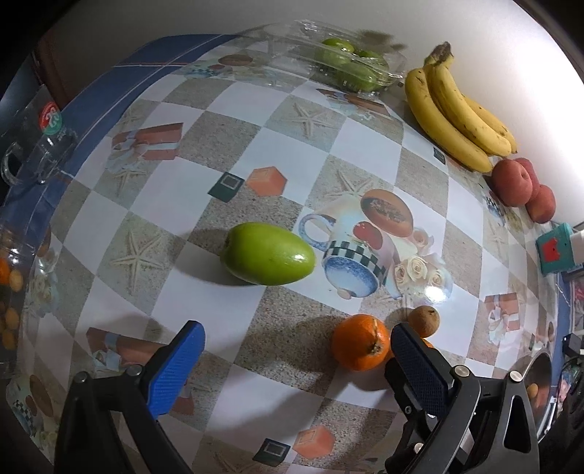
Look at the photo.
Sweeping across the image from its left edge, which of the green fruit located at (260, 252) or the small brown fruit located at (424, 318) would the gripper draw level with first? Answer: the green fruit
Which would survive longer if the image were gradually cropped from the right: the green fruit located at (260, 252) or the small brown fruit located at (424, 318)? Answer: the green fruit
